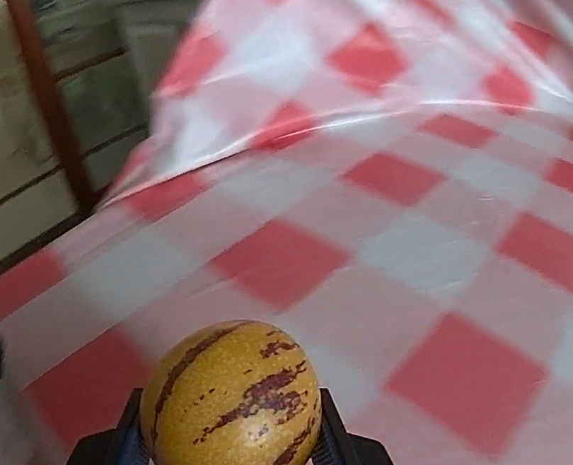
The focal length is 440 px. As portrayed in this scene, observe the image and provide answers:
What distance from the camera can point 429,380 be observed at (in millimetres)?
163

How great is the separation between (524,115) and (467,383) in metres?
0.33

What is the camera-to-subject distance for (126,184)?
297mm

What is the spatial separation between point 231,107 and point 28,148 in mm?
2453

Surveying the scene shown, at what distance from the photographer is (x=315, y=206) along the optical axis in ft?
0.86

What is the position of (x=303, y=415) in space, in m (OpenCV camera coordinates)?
(0.004, 0.041, 0.092)

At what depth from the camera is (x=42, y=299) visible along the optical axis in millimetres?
215

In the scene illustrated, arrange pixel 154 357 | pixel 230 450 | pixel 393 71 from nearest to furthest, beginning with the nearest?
pixel 230 450 → pixel 154 357 → pixel 393 71

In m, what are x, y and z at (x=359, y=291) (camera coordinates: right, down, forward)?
(0.035, 0.028, 0.205)

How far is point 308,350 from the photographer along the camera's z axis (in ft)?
0.59

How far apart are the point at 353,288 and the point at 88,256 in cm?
15.5

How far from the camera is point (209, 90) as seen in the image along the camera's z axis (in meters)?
0.30

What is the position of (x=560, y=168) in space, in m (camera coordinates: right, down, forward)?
(0.222, -0.059, 0.300)

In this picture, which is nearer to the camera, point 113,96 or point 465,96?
point 465,96

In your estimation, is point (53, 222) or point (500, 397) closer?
point (500, 397)

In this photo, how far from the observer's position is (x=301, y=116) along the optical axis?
1.073 ft

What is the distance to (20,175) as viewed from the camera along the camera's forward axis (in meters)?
1.98

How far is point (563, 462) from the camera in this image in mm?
126

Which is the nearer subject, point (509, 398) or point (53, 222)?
point (509, 398)

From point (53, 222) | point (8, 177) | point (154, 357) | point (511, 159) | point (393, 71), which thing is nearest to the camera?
point (154, 357)

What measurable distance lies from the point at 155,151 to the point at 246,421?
24.3 centimetres

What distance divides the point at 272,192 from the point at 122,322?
5.06 inches

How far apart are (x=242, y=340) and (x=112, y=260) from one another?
0.542 feet
